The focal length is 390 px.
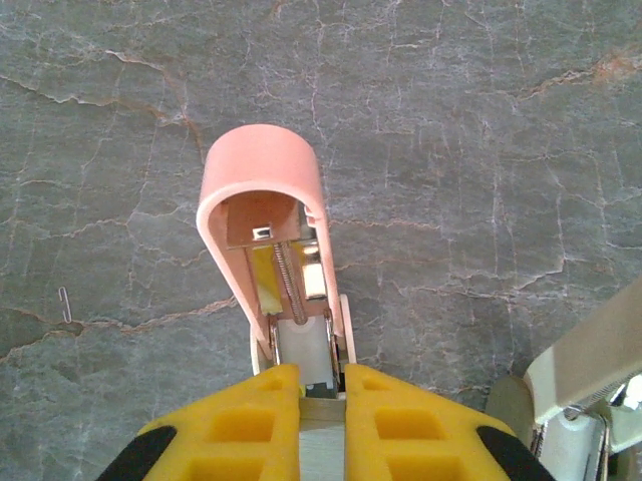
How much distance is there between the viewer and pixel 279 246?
0.08 m

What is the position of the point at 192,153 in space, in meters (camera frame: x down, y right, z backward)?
(-0.030, -0.047, -0.138)

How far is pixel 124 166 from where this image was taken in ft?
0.46

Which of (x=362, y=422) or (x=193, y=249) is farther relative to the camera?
(x=193, y=249)

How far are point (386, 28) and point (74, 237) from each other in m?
0.14

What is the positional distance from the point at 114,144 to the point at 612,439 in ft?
0.57

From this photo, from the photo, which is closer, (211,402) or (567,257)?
(211,402)

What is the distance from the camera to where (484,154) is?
0.442 feet

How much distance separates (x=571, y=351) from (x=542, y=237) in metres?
0.05

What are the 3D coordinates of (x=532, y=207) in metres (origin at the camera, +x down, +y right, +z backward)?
(-0.010, 0.070, -0.131)

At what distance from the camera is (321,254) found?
7.9 cm

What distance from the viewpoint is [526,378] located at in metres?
0.10

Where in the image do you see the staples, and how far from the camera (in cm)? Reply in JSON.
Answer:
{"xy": [65, 304], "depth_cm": 13.1}

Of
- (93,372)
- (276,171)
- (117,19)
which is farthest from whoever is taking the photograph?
(117,19)

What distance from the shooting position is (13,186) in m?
0.14

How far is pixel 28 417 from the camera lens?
0.12 meters

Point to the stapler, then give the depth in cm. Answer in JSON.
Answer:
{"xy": [263, 200], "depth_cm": 7.3}

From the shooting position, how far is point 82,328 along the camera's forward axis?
12.9cm

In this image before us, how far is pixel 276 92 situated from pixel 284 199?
0.272ft
